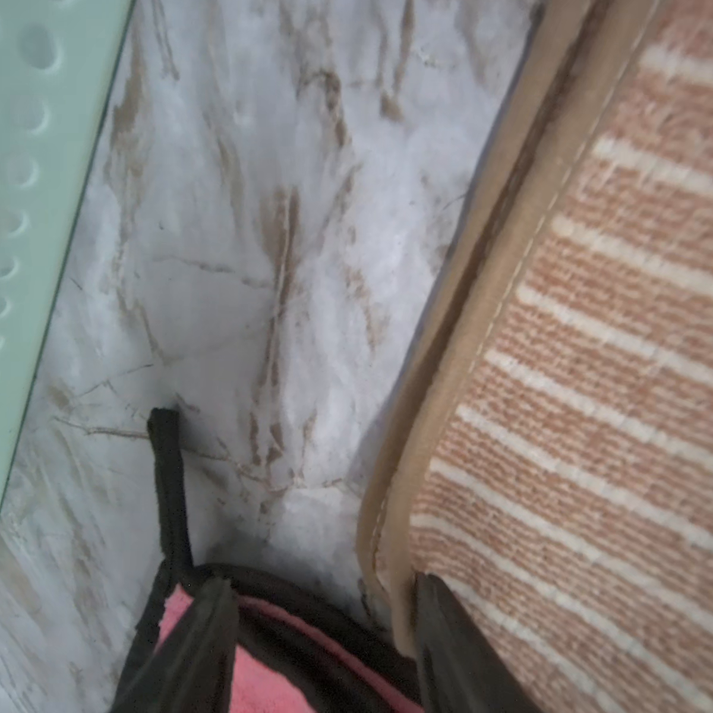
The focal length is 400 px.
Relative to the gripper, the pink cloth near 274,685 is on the left.
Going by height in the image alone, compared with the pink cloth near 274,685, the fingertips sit higher.
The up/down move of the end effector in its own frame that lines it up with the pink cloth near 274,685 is 41 mm down.
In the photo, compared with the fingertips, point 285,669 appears lower.
